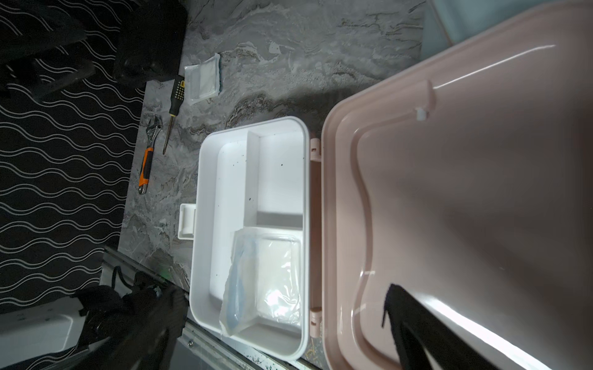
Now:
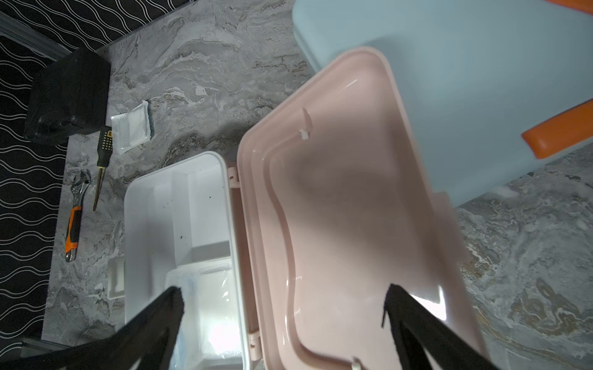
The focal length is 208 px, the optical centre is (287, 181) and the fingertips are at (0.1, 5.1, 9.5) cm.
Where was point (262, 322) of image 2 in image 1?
[325, 304]
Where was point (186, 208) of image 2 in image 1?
[256, 171]
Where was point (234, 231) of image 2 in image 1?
[309, 207]
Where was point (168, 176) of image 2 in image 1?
[243, 135]
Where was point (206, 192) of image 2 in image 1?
[278, 159]
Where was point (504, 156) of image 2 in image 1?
out of view
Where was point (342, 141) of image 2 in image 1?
[478, 130]
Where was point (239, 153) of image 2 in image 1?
[326, 124]
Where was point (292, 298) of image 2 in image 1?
[362, 291]
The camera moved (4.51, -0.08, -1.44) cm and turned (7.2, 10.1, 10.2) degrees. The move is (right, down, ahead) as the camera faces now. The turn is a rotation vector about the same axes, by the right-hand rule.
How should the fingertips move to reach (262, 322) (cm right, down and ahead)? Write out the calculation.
Match in image 1: (325, 304)
Lens distortion: small
Without the rotation = (325, 304) rotated by (-7.2, -10.1, -10.2) degrees = (314, 332)
Disparity in x = 314 - 262 = 52 px
Pixels from centre = 314 - 287 = 27 px
Depth = (focal length * move right - pixels from centre * move ahead) / disparity = (208 * 4.51 - 27 * (-1.44)) / 52 = (938.08 - (-38.88)) / 52 = 976.96 / 52 = 18.8 cm
Right of the camera ≈ -2.3 cm
Down from the camera ≈ 11.9 cm
From the fingertips = (right, down, depth) - fingertips = (-2.3, 11.9, 18.8) - (0.1, 5.1, 9.5) = (-2.4, 6.8, 9.3) cm
Is that point where the fingertips would close? no
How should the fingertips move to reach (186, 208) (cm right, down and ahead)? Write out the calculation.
Match in image 1: (256, 171)
Lens distortion: small
Without the rotation = (256, 171) rotated by (-7.2, -10.1, -10.2) degrees = (218, 207)
Disparity in x = 218 - 186 = 32 px
Pixels from centre = 218 - 287 = -69 px
Depth = (focal length * move right - pixels from centre * move ahead) / disparity = (208 * 4.51 - (-69) * (-1.44)) / 32 = (938.08 - 99.36) / 32 = 838.72 / 32 = 26.2 cm
Right of the camera ≈ -12.8 cm
Down from the camera ≈ 3.2 cm
From the fingertips = (right, down, depth) - fingertips = (-12.8, 3.2, 26.2) - (0.1, 5.1, 9.5) = (-12.9, -1.9, 16.7) cm
Is that point where the fingertips would close? no
